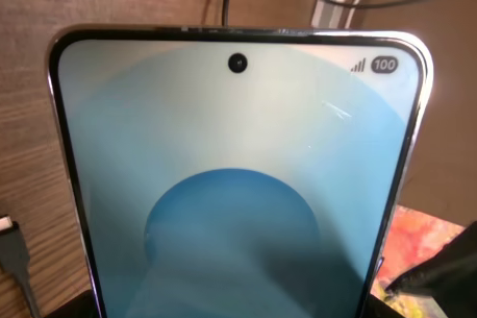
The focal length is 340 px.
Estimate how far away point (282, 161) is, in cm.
6.9
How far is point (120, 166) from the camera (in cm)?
6.9
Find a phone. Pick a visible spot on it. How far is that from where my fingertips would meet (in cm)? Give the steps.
Where the fingertips would meet: pixel (227, 308), depth ≈ 9.5 cm
Phone: pixel (237, 129), depth ≈ 6.6 cm
Ahead = object depth − fingertip depth = 6.6 − 9.5 = -2.9 cm
Right of the fingertips ≈ 0.2 cm
Down from the fingertips ≈ -4.5 cm
Total distance = √(ahead² + right² + down²) = √((-2.9)² + 0.2² + (-4.5)²) = 5.4 cm
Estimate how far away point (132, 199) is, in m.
0.072
